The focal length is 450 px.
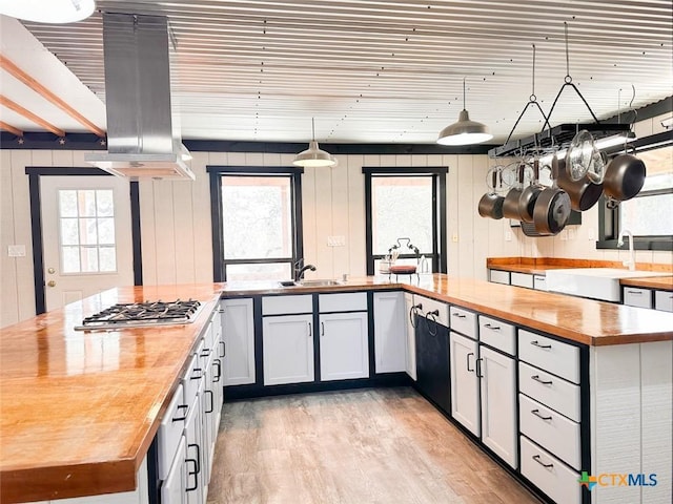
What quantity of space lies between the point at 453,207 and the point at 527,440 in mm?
3814

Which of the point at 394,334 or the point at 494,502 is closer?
the point at 494,502

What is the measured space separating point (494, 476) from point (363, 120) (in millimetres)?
3181

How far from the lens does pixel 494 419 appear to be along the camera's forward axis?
229cm

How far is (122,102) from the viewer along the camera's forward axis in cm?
230

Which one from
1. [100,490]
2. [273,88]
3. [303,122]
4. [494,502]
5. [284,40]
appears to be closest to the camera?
[100,490]

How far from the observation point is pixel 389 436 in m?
2.74

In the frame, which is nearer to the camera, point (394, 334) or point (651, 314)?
point (651, 314)

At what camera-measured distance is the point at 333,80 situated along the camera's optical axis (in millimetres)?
3207

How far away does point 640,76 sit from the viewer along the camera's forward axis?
3232 millimetres

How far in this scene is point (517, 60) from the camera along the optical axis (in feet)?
9.46

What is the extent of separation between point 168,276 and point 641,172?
4322 millimetres

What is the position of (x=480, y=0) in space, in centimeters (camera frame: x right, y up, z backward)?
(67, 117, -210)

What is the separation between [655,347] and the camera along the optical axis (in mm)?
1691

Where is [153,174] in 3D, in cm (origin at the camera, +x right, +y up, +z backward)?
(-104, 44, -255)

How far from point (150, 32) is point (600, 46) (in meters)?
2.55

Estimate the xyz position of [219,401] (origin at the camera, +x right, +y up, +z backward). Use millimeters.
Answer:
(-745, -953, -2863)

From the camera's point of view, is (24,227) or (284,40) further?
(24,227)

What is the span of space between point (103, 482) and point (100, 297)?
8.19ft

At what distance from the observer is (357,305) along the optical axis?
3.57 metres

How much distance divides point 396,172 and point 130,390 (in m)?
4.60

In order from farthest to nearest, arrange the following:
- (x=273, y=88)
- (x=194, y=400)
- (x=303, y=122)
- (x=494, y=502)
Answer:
(x=303, y=122), (x=273, y=88), (x=494, y=502), (x=194, y=400)

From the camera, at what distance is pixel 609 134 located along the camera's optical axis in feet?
7.48
